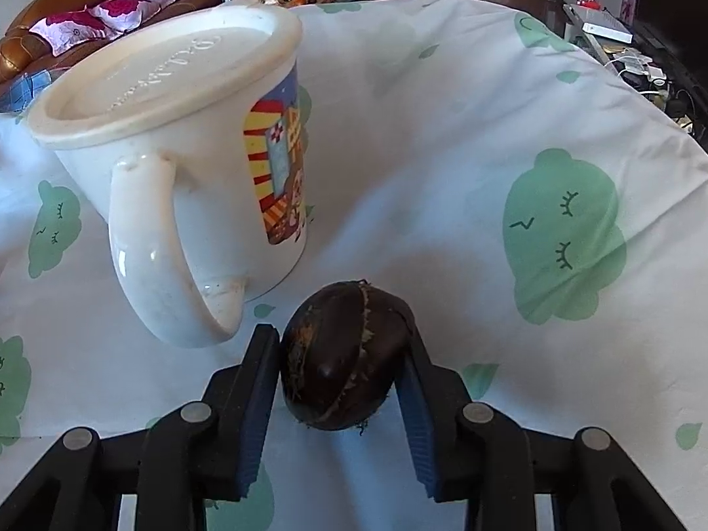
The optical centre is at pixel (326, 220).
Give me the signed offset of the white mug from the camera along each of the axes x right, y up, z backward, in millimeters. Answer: (-39, 26, -92)
